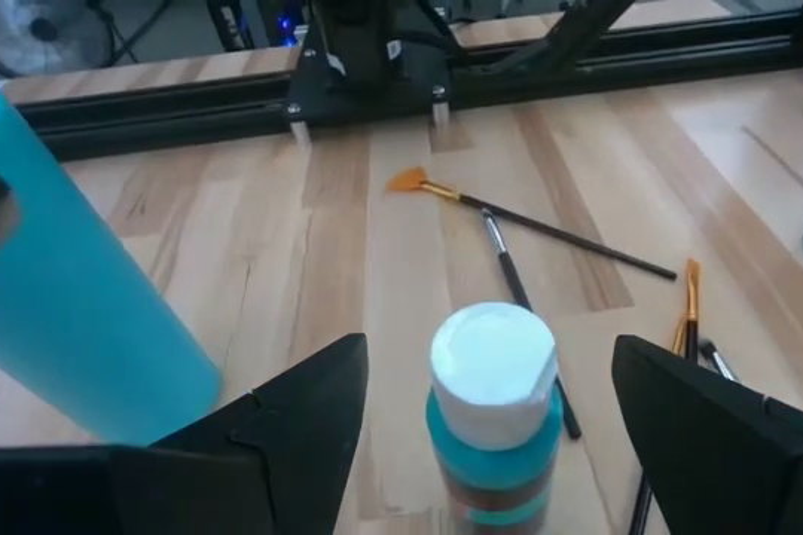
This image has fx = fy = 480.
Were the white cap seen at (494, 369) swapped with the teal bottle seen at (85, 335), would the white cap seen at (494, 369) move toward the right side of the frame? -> no
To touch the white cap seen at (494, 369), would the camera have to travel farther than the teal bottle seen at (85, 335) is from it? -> no
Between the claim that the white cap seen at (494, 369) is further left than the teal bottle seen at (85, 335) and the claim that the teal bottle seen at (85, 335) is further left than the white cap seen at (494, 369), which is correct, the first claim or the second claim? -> the second claim
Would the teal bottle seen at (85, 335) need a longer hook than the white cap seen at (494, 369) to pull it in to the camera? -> yes
